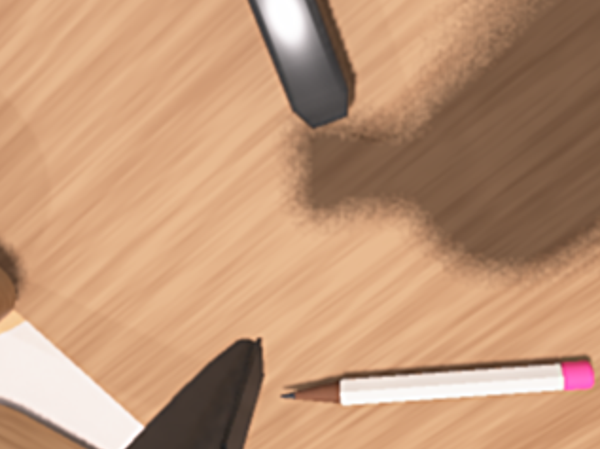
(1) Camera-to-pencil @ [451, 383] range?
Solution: around 7.5 inches
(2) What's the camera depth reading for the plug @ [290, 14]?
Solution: around 6.2 inches
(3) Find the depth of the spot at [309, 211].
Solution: around 7.3 inches
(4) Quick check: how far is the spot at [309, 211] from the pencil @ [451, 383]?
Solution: around 2.6 inches
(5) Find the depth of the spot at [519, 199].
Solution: around 7.0 inches
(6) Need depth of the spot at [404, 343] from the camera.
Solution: around 7.7 inches
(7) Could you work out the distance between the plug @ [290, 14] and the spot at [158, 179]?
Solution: around 2.4 inches
